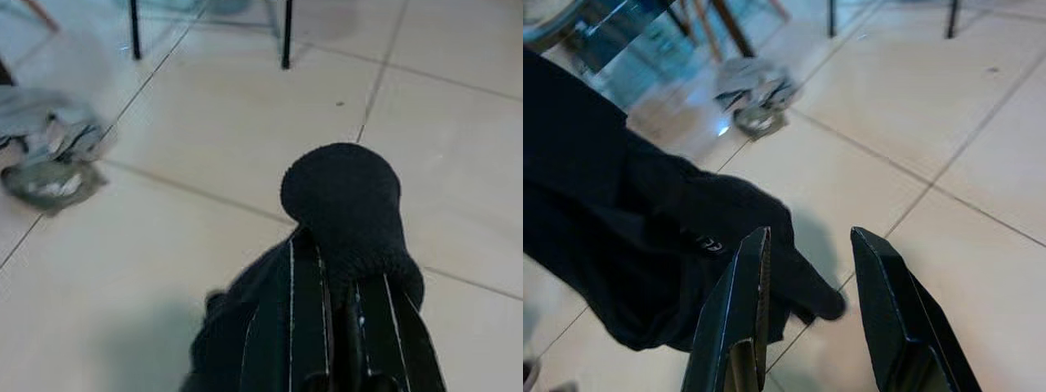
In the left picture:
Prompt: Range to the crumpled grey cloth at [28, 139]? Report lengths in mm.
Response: 1059 mm

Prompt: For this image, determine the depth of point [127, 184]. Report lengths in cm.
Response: 102.8 cm

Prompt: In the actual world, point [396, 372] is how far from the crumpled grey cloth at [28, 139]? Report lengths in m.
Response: 1.141 m

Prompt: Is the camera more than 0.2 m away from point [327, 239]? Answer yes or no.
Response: no

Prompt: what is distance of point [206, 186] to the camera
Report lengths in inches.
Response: 40.0 in

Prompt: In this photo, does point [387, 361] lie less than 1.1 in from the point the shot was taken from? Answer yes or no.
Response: no

